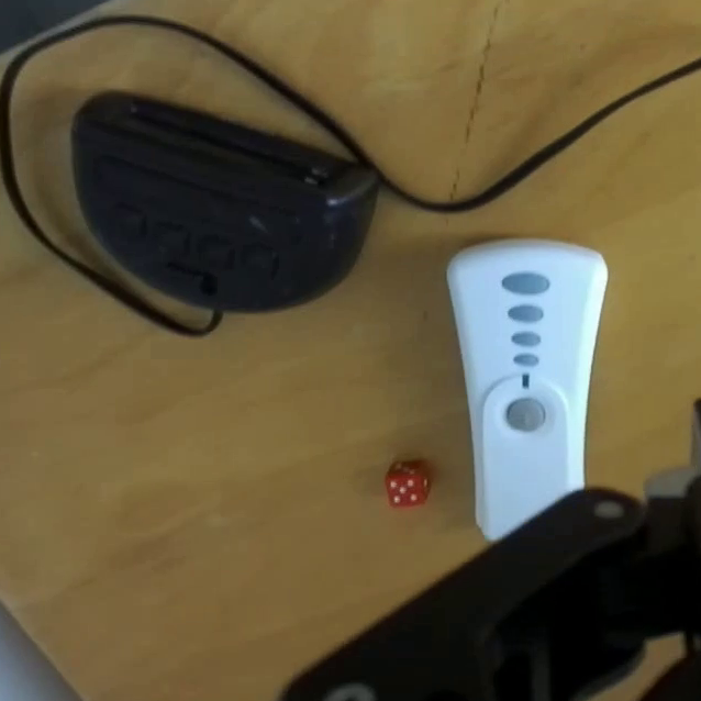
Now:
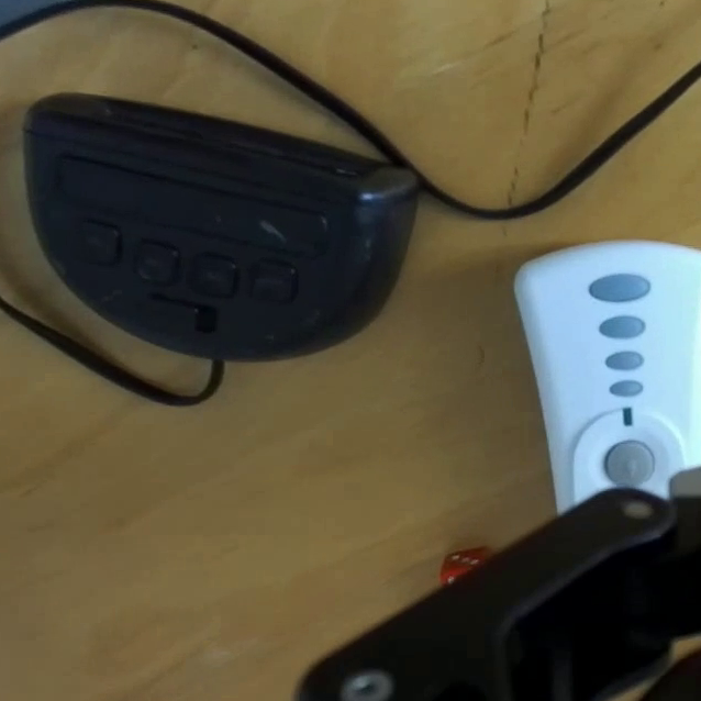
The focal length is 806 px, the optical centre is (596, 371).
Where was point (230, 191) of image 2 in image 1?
[227, 193]
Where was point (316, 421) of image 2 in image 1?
[294, 354]
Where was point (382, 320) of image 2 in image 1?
[348, 282]
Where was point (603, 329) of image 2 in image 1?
[511, 313]
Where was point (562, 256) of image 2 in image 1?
[485, 252]
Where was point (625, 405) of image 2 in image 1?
[524, 372]
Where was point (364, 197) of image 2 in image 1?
[330, 202]
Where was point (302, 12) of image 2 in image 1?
[289, 34]
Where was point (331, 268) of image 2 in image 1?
[303, 253]
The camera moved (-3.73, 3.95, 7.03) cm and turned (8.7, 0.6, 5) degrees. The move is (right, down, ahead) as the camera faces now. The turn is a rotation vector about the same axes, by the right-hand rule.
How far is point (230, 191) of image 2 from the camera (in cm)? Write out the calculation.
Same point in image 1: (227, 193)
Lens distortion: small
Without the rotation = (227, 193) rotated by (-8.7, -0.6, -5) degrees = (215, 350)
Parallax in y = 350 − 191 = 159 px
Pixels from centre = 350 − 371 = -21 px
Depth = (focal length × move down − pixels from centre × move ahead) ÷ parallax = (806 × 3.95 − (-21) × 7.03) ÷ 159 = (3183.7 − (-147.63)) ÷ 159 = 3331.33 ÷ 159 = 21.0 cm
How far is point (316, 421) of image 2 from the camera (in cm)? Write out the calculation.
Same point in image 1: (294, 354)
Lens distortion: small
Without the rotation = (294, 354) rotated by (-8.7, -0.6, -5) degrees = (286, 504)
Parallax in y = 504 − 421 = 83 px
Pixels from centre = 504 − 371 = 133 px
Depth = (focal length × move down − pixels from centre × move ahead) ÷ parallax = (806 × 3.95 − 133 × 7.03) ÷ 83 = (3183.7 − 934.99) ÷ 83 = 2248.71 ÷ 83 = 27.1 cm
